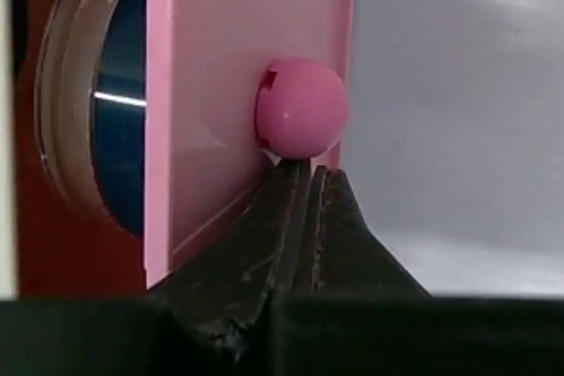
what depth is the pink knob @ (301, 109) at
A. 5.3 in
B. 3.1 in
A. 5.3 in
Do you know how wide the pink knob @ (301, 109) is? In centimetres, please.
1.8 cm.
